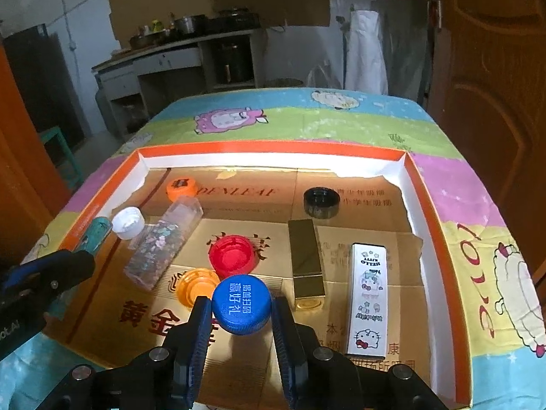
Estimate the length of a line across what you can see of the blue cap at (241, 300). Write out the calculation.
Physical size ≈ 3.0 cm
Endpoints: (241, 274), (241, 335)
Apparent size = 335 − 274 = 61 px
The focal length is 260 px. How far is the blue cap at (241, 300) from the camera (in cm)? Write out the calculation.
Distance from the camera = focal length × physical size / apparent size = 260 × 3.0 / 61 = 12.8 cm
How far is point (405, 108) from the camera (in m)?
0.38
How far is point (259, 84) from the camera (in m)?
1.52
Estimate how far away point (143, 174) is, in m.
0.30
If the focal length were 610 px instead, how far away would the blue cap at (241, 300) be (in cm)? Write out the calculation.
Distance from the camera = focal length × physical size / apparent size = 610 × 3.0 / 61 = 30.0 cm
